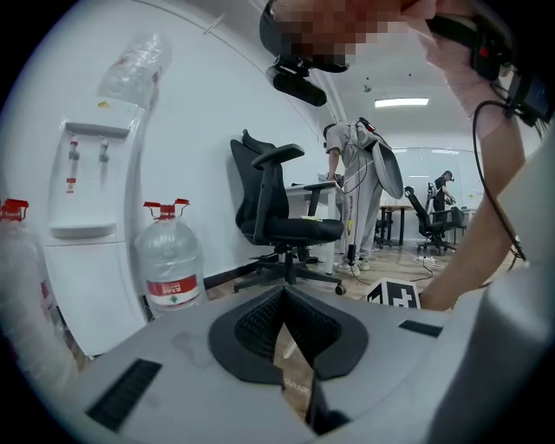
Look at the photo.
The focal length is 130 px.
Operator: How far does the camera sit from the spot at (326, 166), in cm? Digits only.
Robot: 270.3
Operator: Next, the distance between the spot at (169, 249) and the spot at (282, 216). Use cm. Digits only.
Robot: 75.2
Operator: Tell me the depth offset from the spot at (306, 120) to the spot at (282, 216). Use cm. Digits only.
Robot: -92.5
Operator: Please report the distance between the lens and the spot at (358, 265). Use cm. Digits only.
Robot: 105.4
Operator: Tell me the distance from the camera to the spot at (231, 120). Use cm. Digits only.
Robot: 80.0
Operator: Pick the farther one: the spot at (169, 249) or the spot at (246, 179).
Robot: spot at (246, 179)
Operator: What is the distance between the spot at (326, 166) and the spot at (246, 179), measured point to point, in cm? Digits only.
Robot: 250.5
